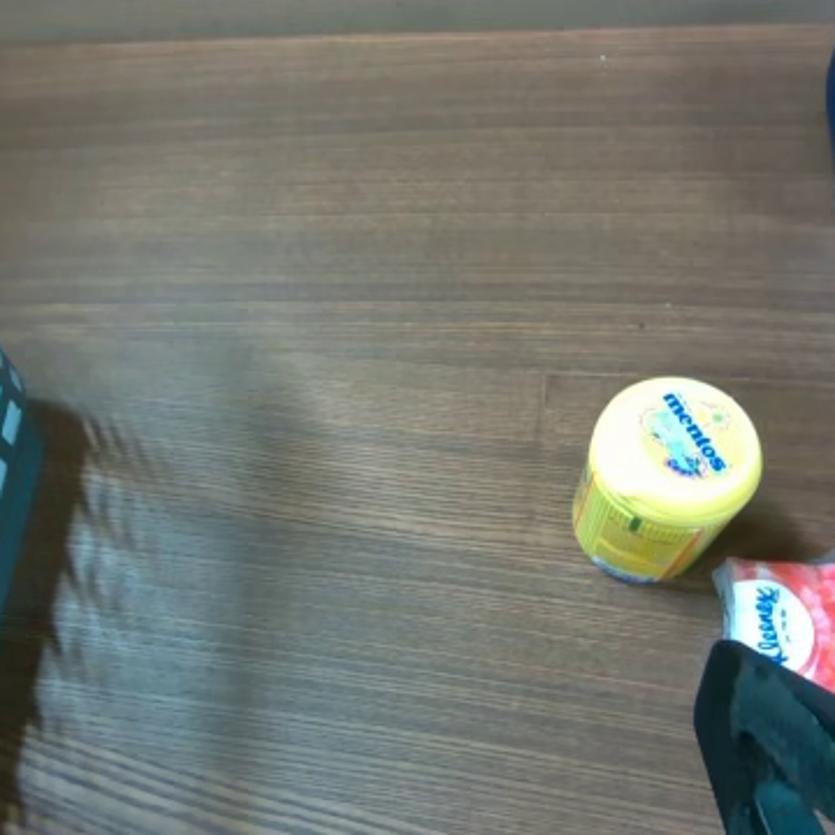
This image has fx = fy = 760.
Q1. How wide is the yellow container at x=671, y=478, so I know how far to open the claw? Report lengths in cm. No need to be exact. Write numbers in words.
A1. five centimetres

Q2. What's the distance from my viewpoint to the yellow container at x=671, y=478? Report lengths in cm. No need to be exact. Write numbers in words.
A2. twenty-six centimetres

